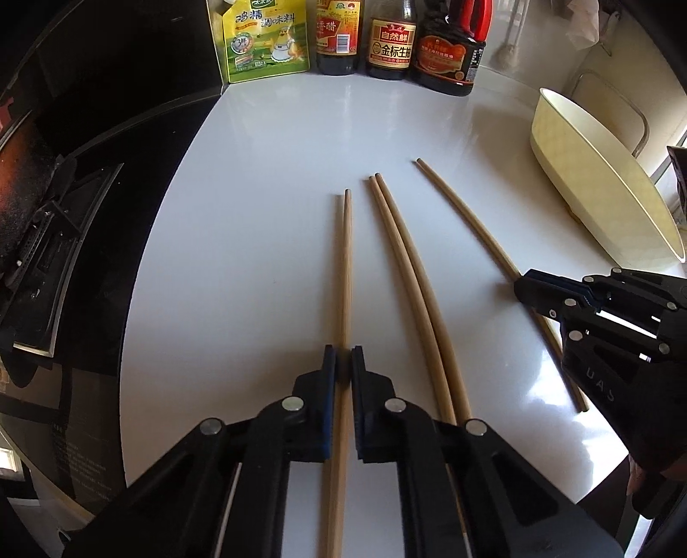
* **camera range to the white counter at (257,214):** 16.9 centimeters
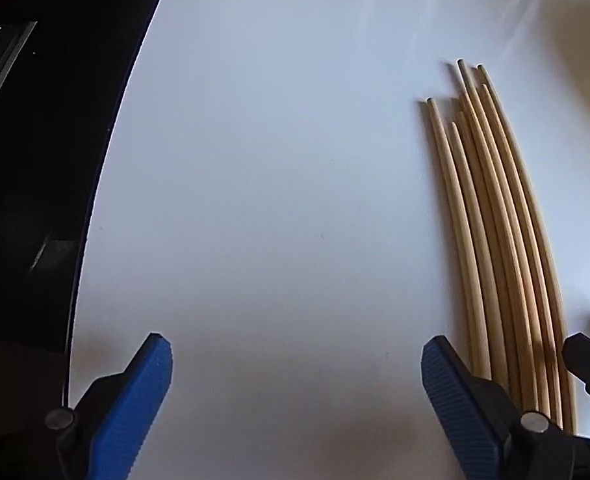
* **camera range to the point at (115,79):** 20.4 centimeters
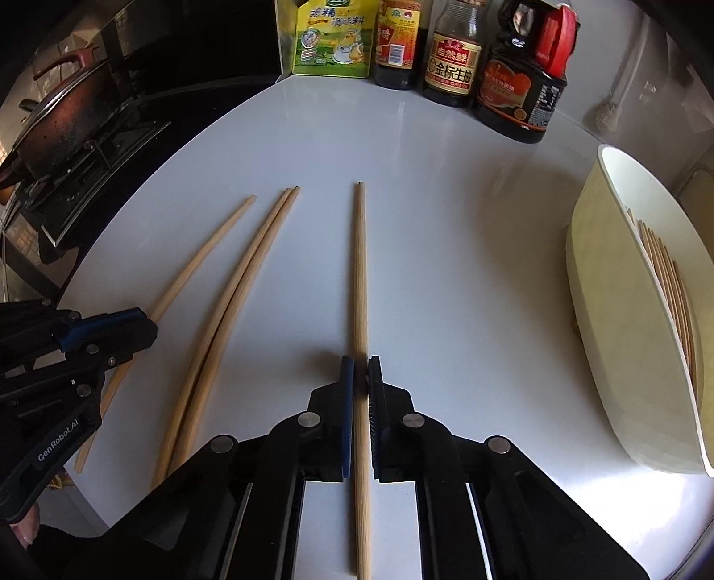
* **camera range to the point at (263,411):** 11.9 centimeters
